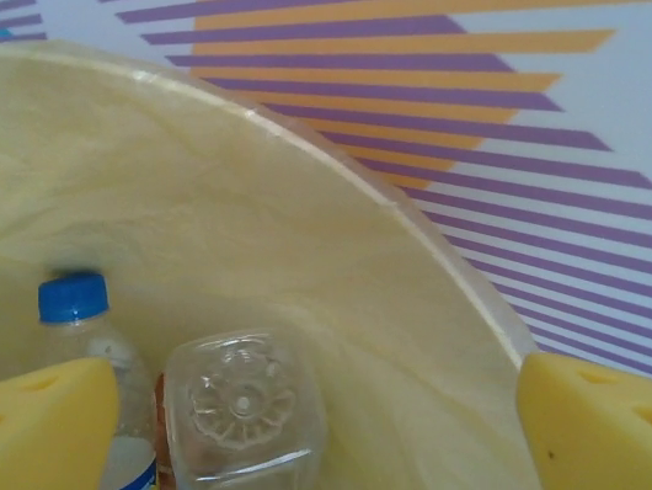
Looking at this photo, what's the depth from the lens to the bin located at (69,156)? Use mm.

about 143 mm

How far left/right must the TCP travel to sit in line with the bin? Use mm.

left 73 mm

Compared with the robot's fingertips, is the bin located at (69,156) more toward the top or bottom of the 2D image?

top

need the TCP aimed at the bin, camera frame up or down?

up

